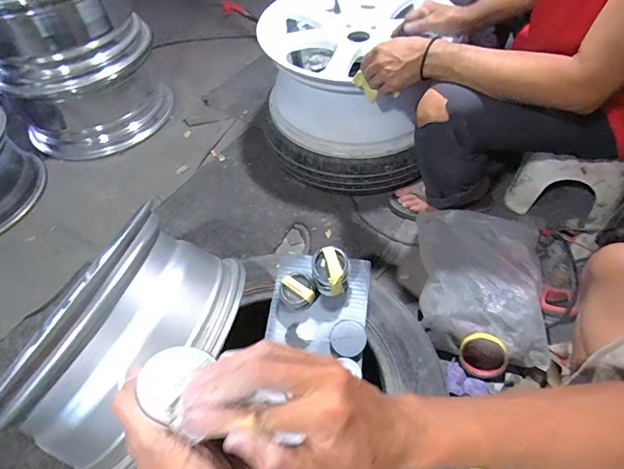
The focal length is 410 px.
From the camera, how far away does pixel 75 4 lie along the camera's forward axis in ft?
3.53

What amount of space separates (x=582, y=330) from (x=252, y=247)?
27.96 inches

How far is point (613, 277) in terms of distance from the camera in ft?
1.60

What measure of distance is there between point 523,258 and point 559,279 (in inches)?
3.37

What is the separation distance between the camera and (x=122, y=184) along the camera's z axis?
117.0 centimetres

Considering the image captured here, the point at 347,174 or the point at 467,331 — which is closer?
the point at 467,331

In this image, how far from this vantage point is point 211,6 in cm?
187.6

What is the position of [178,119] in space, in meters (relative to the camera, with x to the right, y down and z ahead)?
(-0.427, -0.367, 1.328)

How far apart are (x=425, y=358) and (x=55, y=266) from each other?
2.941ft

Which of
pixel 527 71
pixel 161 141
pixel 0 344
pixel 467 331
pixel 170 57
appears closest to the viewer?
pixel 527 71

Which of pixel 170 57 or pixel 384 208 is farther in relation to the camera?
pixel 170 57

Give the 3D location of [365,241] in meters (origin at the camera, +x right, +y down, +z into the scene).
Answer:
(0.132, 0.018, 1.017)

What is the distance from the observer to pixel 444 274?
2.739 ft

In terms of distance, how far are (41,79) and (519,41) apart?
1.21 m

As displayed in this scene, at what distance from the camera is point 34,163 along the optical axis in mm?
1233

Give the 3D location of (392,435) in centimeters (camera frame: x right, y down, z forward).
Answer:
(5.7, 14.0, 28.8)

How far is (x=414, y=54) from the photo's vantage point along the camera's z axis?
2.207ft

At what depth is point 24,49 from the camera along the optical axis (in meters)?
1.07

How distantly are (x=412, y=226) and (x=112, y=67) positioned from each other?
3.236 feet

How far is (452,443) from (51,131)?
137.6 cm

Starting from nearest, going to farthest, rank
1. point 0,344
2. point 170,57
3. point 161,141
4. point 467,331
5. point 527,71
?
1. point 527,71
2. point 467,331
3. point 0,344
4. point 161,141
5. point 170,57

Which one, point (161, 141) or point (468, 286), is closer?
point (468, 286)

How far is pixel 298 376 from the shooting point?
0.27 metres
